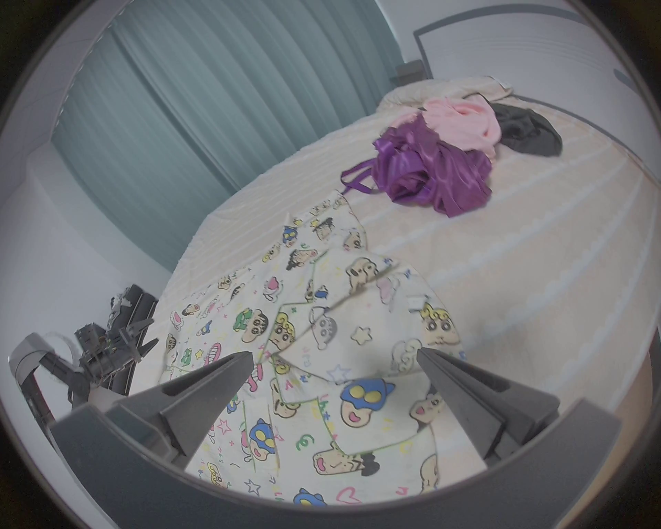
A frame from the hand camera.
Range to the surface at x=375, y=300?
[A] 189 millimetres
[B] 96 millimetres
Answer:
A
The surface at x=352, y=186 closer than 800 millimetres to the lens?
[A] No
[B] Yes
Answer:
B
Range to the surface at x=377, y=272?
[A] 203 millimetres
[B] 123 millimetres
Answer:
A
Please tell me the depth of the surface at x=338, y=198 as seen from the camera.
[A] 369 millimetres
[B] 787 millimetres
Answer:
A
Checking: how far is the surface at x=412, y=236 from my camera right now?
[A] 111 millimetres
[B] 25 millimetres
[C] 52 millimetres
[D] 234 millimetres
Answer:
D
